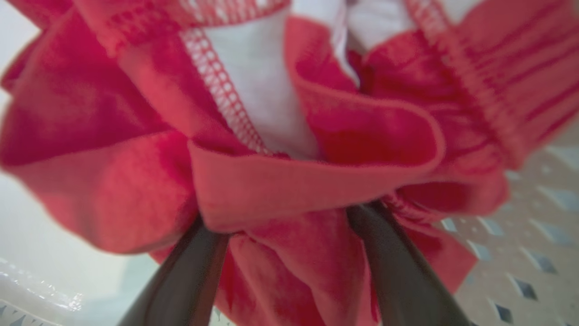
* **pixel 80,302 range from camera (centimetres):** 15.4
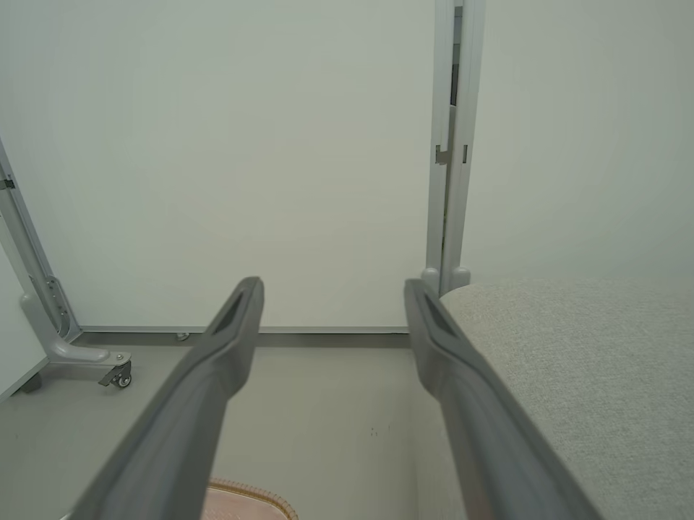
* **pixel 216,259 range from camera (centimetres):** 82.2
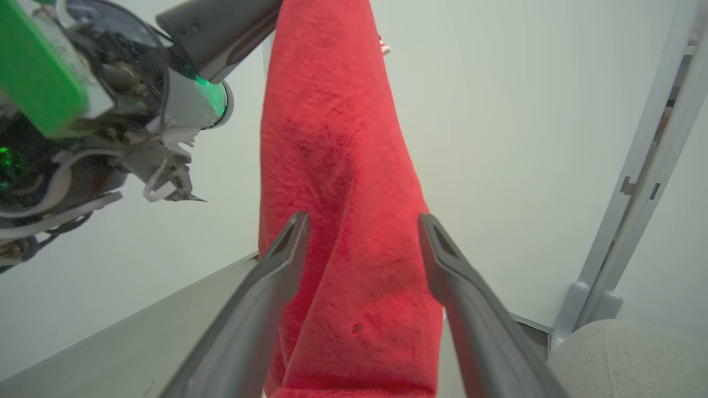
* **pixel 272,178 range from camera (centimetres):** 12.9
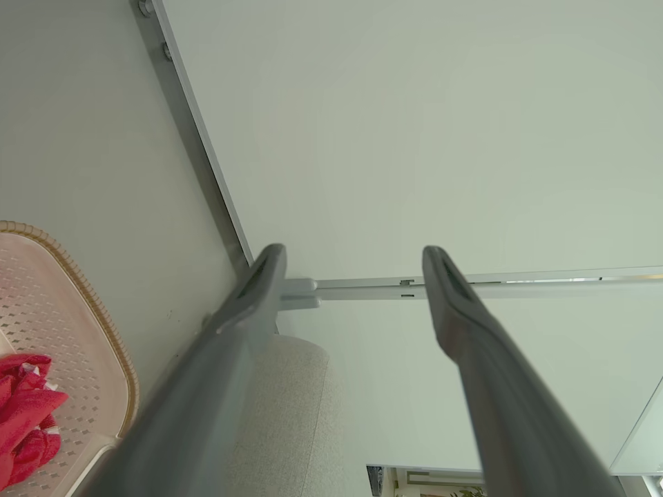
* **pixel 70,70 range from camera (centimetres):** 51.4
